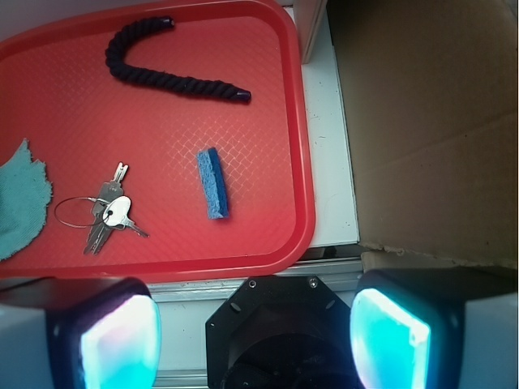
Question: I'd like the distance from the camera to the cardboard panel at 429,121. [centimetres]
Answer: ~16.5 cm

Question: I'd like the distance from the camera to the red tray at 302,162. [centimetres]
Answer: ~28.0 cm

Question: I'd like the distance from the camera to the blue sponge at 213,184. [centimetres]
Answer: ~27.4 cm

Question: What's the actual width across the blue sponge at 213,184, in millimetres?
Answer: ~23 mm

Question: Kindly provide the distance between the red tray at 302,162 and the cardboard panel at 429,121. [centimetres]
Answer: ~13.0 cm

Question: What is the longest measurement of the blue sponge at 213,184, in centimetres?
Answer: ~7.3 cm

